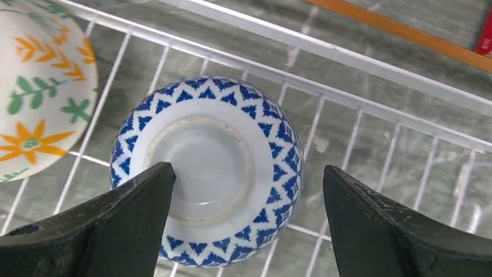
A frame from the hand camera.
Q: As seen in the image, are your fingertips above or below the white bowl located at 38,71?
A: Below
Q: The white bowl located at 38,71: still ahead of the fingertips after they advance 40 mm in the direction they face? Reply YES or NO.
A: YES
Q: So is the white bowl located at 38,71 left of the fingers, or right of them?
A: Left
